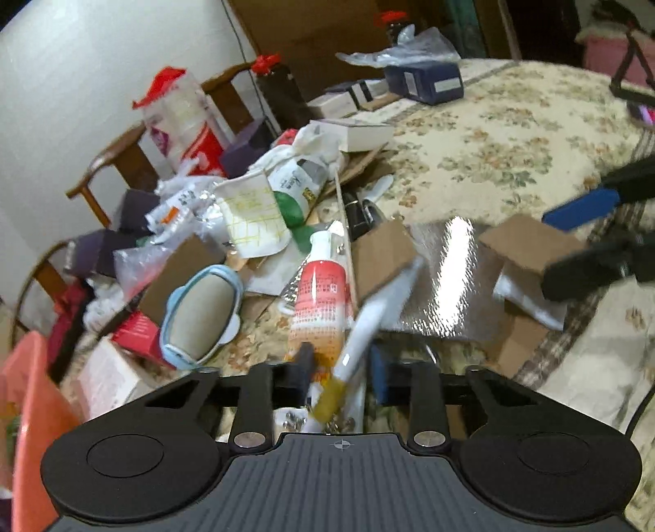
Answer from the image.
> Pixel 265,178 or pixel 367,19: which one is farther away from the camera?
Pixel 367,19
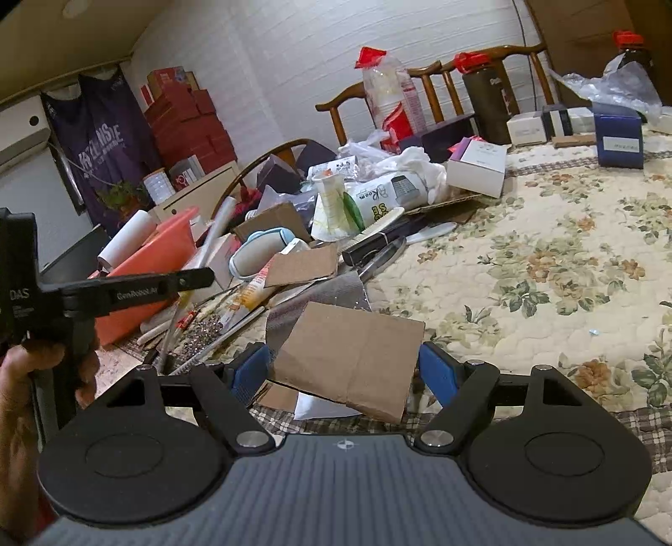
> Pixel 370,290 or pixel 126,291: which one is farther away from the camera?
Pixel 370,290
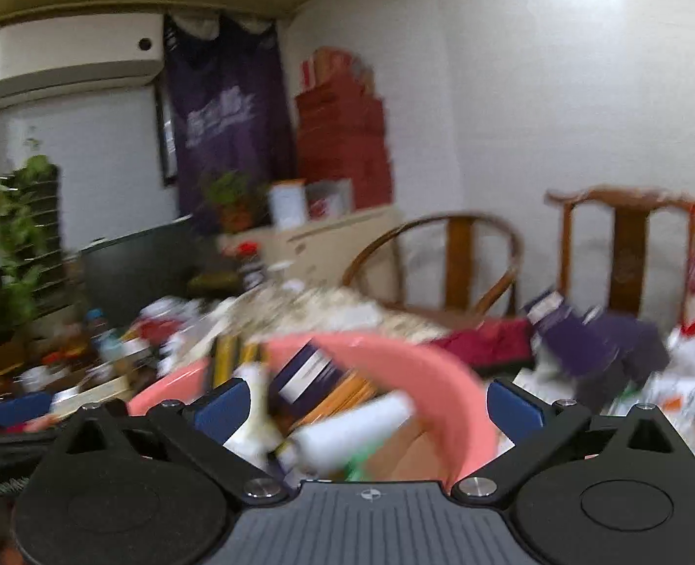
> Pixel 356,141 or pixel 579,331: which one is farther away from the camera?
Pixel 356,141
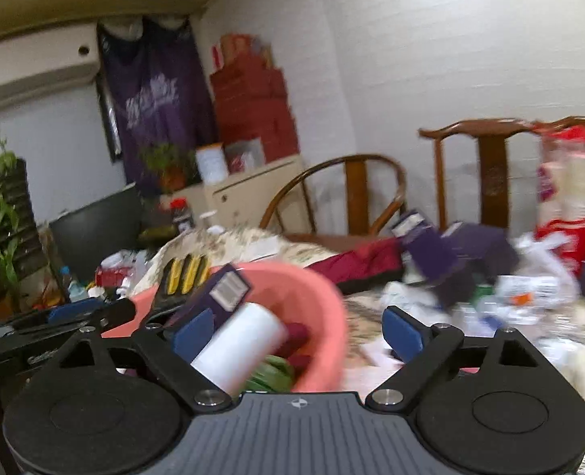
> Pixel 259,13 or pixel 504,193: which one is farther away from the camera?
Pixel 259,13
